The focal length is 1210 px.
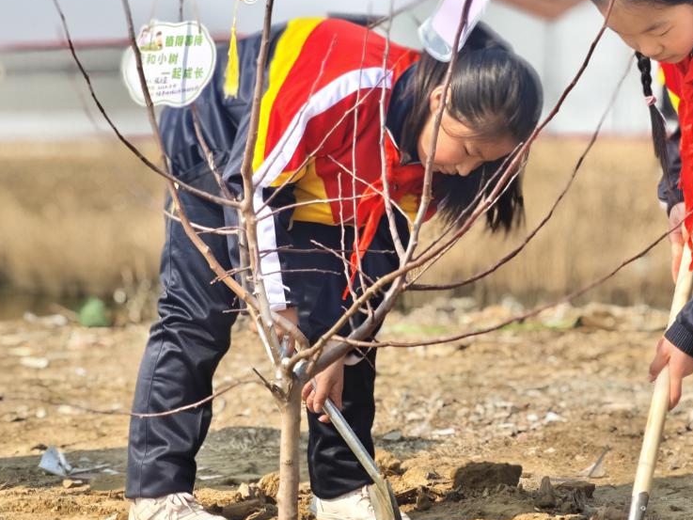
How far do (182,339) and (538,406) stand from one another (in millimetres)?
2520

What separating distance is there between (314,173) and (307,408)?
0.63 m

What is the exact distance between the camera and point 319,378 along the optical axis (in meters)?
3.06

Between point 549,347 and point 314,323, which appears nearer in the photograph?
point 314,323

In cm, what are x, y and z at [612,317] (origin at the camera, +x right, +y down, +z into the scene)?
(169, 37, 761)

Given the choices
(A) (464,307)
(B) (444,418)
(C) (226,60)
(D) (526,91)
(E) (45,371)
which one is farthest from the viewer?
(A) (464,307)

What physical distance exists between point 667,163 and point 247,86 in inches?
44.8

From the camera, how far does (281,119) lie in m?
3.06

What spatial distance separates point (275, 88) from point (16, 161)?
15764 mm

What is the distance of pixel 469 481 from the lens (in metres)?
4.01

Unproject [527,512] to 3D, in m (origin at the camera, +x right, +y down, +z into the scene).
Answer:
(0.57, 0.79, 3.75)

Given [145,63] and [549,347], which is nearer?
[145,63]

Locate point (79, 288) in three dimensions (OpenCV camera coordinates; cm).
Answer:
(-288, 30, 1336)

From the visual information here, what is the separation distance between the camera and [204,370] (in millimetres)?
3457

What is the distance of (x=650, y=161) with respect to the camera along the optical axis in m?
14.4

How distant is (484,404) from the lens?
18.2 ft

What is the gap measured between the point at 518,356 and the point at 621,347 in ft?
2.05

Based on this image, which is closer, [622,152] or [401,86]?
[401,86]

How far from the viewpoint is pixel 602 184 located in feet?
41.2

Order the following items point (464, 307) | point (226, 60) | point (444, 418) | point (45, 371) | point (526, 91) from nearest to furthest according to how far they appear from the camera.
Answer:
1. point (526, 91)
2. point (226, 60)
3. point (444, 418)
4. point (45, 371)
5. point (464, 307)

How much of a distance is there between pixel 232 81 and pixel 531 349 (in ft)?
12.8

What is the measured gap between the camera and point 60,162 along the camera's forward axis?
1814cm

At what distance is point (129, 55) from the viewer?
9.67ft
